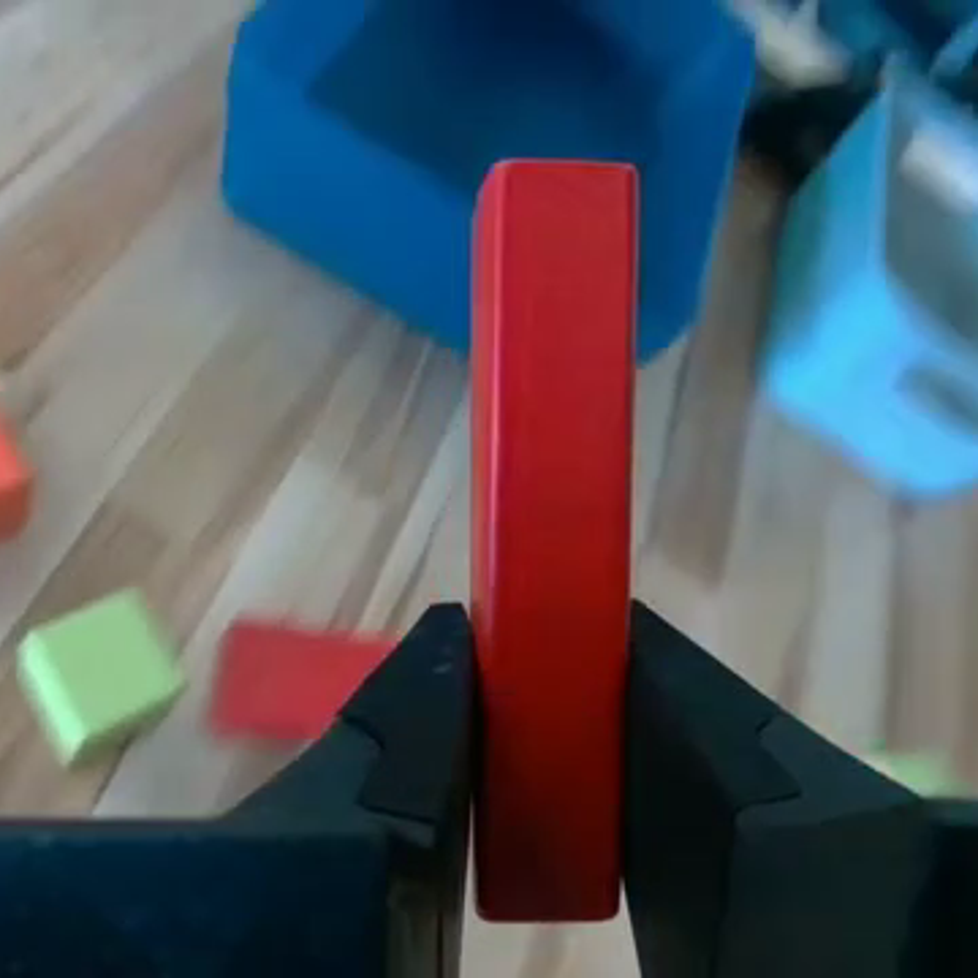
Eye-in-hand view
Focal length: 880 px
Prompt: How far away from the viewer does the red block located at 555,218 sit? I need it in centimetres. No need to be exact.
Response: ~8 centimetres

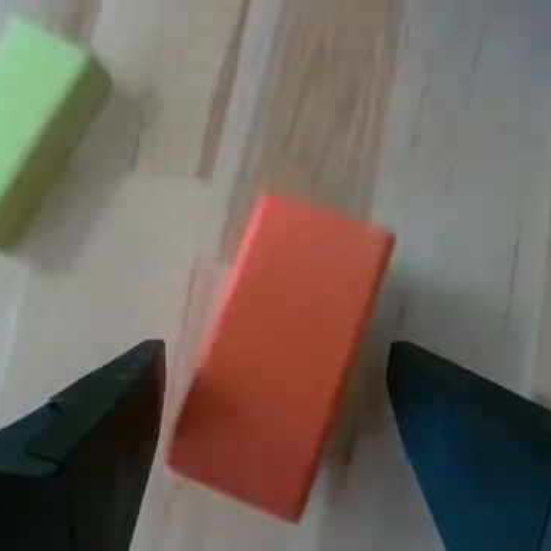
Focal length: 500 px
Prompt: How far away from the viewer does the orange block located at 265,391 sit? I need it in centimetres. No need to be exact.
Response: ~9 centimetres

